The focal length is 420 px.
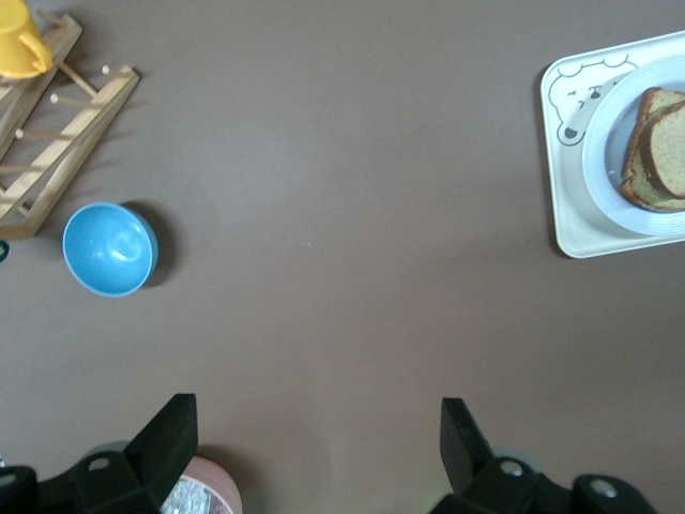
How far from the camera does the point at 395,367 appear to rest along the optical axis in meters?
0.64

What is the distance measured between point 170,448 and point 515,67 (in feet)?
1.94

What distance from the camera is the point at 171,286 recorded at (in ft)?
2.12

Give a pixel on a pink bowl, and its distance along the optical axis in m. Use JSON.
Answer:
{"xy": [210, 493], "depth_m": 0.658}

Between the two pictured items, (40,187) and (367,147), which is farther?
(40,187)

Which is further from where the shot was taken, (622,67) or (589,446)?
(589,446)

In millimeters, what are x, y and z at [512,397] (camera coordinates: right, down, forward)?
(255, 209, 634)

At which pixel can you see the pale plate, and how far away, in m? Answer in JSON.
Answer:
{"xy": [602, 162], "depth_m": 0.532}

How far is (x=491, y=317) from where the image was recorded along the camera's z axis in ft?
2.01

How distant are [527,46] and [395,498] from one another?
708mm

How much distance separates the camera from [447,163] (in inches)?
22.67

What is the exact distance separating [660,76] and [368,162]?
0.37m

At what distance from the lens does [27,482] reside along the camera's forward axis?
101 mm

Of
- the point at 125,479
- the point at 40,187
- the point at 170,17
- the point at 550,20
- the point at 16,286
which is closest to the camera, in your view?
the point at 125,479

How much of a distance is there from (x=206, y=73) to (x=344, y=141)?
8.51 inches

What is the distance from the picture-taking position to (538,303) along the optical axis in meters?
0.60

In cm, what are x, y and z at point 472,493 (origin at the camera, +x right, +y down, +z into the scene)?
(3.0, 5.4, 9.7)

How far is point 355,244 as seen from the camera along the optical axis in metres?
0.61

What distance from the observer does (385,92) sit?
564mm

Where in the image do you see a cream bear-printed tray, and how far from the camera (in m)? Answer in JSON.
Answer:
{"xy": [566, 224], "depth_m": 0.576}
